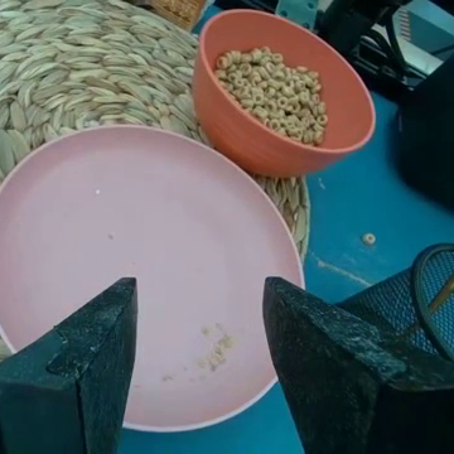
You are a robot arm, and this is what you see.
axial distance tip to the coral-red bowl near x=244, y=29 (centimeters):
28.0
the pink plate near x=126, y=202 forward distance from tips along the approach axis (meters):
0.179
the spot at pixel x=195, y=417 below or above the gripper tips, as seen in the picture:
below
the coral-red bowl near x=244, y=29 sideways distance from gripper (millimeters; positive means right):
53
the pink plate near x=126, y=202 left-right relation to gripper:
left
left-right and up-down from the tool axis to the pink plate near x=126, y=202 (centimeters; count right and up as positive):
[-3.9, -2.4]
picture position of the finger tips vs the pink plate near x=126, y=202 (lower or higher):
lower
